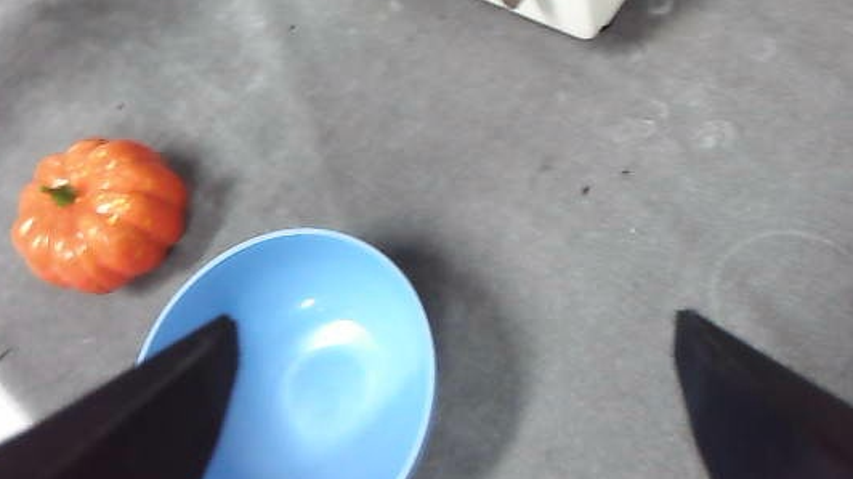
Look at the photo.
**Question:** What side-to-side motion aligns the claw with the bowl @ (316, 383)? Use centimeters.
**Answer:** 6.7 left

**Question:** What vertical jog, in the gripper frame, puts the fingertips in line with the bowl? Use centimeters.
**Answer:** 15.1 down

**Question:** L/R offset to the pumpkin from the tips? Use centimeters.
**Answer:** 18.0 left

**Question:** How far into the scene is the bowl, counting from the camera? Use centimeters.
**Answer:** 34.5

